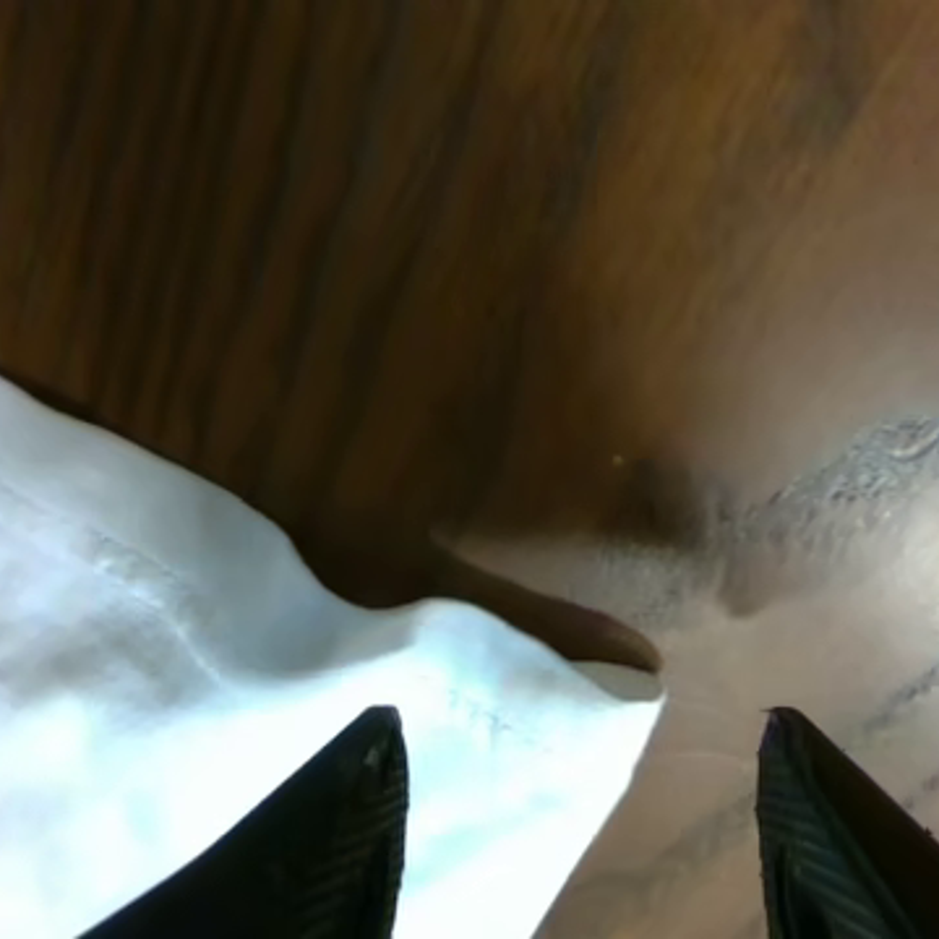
Lateral offset direction of the white cloth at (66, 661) relative to the TCP: left or right? Left.
How deep is the white cloth relative to the fingertips, in the gripper's pointing direction? (Unit: m) About 0.026 m.
